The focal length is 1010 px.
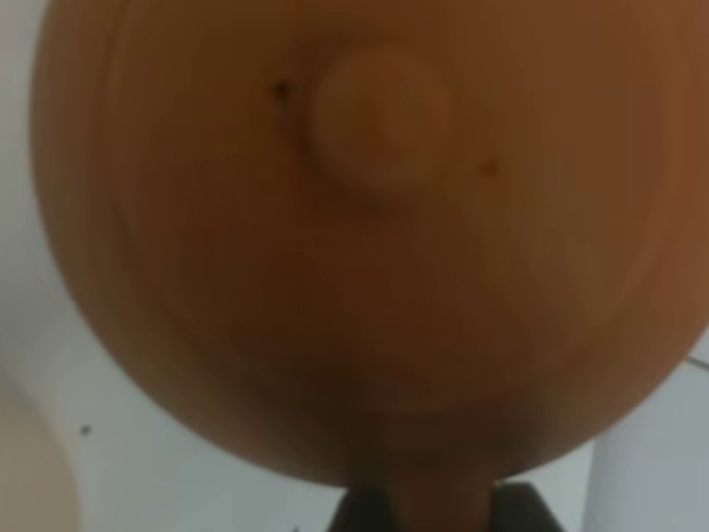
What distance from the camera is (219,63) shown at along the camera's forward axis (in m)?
0.143

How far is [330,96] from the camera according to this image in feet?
0.469

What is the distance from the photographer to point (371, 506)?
109 mm

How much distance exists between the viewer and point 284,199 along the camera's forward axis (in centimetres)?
14.3

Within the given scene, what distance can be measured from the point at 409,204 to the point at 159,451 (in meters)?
0.138

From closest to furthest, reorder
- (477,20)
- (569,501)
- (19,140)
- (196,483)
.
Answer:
(477,20)
(19,140)
(196,483)
(569,501)

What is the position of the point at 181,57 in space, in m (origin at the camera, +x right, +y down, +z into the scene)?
(-0.024, -0.029, 0.143)

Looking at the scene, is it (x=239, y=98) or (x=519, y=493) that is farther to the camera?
(x=239, y=98)

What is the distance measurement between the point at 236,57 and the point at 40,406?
11.0 cm

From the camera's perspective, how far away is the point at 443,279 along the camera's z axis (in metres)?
0.142

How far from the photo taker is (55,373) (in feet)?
0.727

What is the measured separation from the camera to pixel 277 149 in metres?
0.144

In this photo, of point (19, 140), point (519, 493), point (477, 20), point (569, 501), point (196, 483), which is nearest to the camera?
point (519, 493)

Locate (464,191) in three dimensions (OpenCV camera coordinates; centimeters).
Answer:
(1.6, -1.1, 14.3)

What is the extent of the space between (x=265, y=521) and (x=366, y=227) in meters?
0.180

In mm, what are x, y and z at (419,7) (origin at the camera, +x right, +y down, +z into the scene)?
(9, -36, 142)

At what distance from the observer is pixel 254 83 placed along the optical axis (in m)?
0.144

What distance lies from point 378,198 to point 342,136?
1.0 centimetres

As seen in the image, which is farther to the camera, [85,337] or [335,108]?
[85,337]

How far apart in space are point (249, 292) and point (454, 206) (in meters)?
0.032

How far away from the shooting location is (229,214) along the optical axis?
0.144 metres

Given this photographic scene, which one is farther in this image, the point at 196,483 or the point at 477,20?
the point at 196,483
